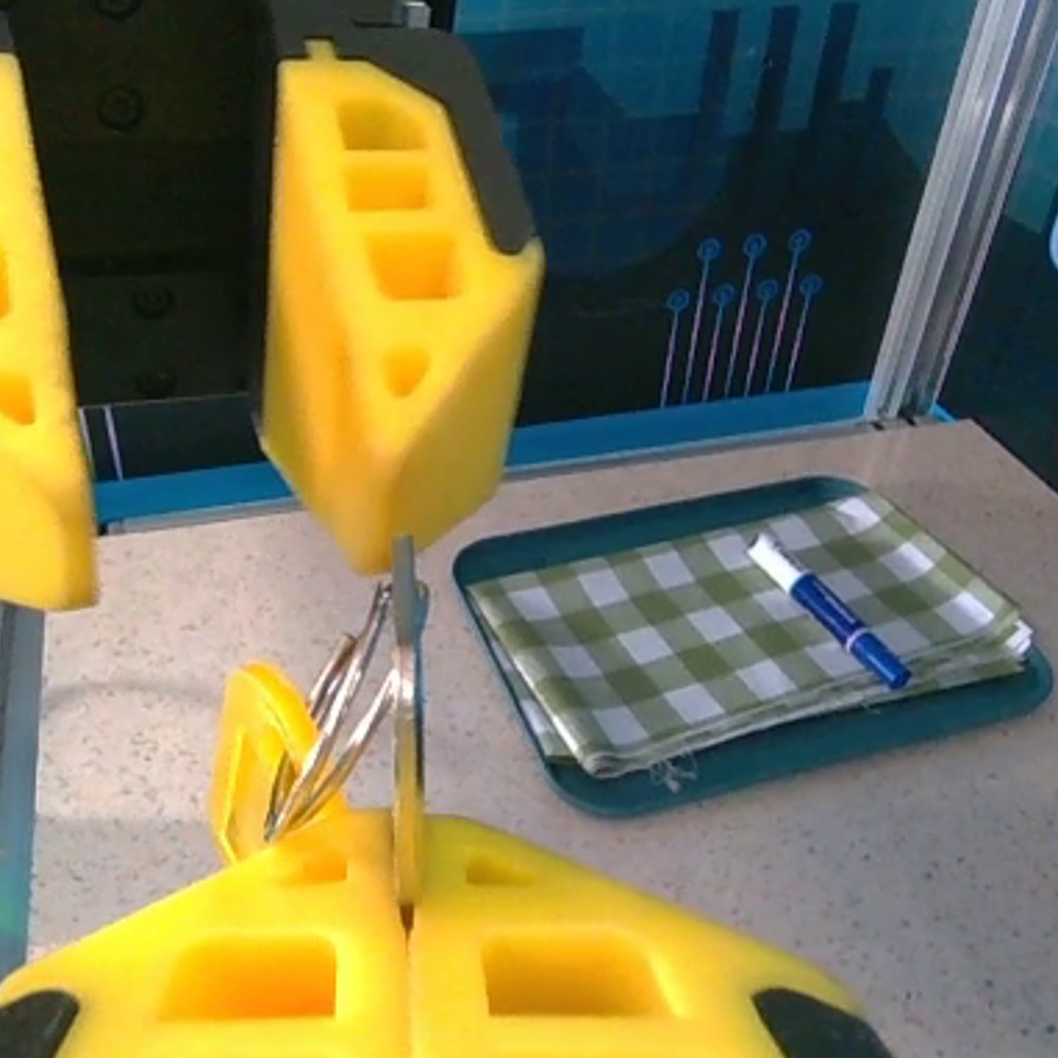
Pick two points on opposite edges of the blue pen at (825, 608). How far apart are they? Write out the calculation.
Actual size ≈ 12.7 cm
Endpoints: (754, 542), (906, 684)
Size in pixels = √((906 − 754)² + (684 − 542)²) = 208 px
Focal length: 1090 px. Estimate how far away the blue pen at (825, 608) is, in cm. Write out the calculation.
Depth = focal length × actual size ÷ size in pixels = 1090 × 12.7 ÷ 208 = 66.6 cm
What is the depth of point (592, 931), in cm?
7.1
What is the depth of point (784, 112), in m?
0.757
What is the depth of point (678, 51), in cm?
71.4
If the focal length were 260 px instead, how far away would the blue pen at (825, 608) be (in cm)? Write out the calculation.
Depth = focal length × actual size ÷ size in pixels = 260 × 12.7 ÷ 208 = 15.9 cm
